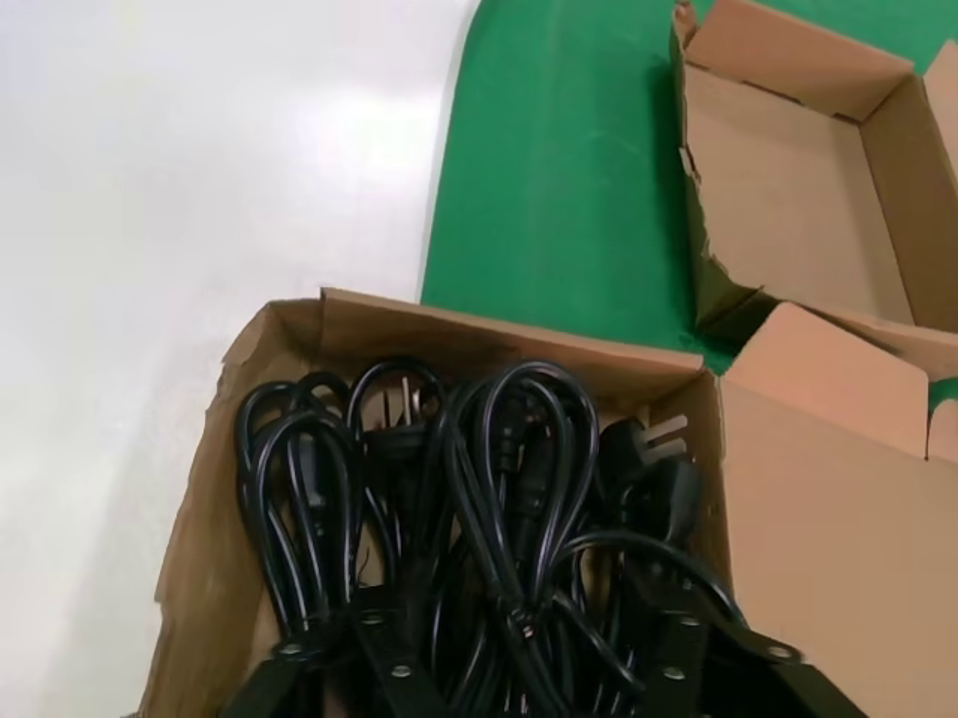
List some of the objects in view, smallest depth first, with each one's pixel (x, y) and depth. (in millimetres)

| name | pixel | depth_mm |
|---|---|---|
| brown cardboard box | [217, 624] | 208 |
| brown cardboard box | [840, 482] | 295 |
| brown cardboard box | [818, 165] | 447 |

